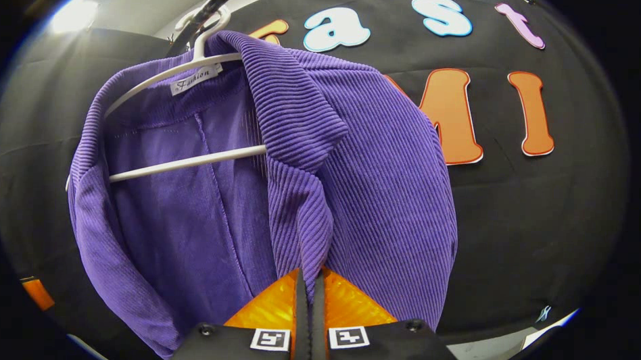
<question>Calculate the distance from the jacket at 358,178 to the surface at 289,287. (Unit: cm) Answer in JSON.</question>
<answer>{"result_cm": 10.0}</answer>
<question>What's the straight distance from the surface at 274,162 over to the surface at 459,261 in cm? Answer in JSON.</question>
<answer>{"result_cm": 71.2}</answer>
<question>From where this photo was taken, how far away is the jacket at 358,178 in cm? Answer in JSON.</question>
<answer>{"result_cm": 16.2}</answer>
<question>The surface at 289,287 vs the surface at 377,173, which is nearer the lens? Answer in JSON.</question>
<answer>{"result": "surface at 289,287"}</answer>
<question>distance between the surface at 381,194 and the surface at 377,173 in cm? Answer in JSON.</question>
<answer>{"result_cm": 1.8}</answer>
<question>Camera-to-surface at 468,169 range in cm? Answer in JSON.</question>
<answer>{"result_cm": 50.5}</answer>
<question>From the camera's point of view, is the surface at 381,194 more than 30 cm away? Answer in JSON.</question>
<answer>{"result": false}</answer>
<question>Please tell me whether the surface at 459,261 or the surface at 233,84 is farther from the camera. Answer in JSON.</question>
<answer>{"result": "surface at 459,261"}</answer>
